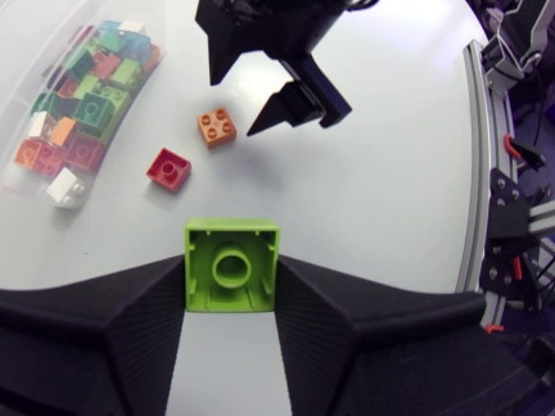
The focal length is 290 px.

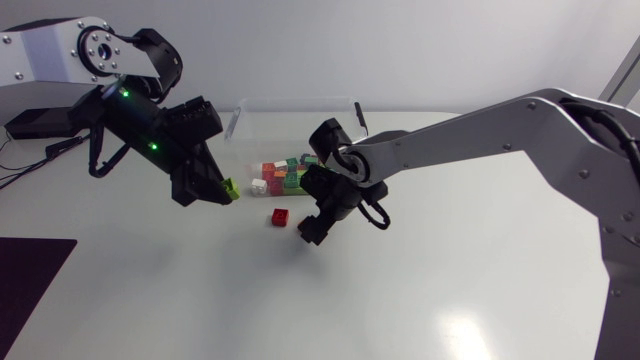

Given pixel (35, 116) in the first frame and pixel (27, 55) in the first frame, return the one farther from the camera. Pixel (27, 55) in the first frame
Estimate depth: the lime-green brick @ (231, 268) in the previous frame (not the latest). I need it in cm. Approximately 9.5 centimeters
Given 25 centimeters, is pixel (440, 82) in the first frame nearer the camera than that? No
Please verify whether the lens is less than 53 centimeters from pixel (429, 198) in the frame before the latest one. Yes
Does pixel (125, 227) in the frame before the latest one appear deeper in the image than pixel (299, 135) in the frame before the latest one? No
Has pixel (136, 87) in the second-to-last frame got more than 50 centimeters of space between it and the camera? No
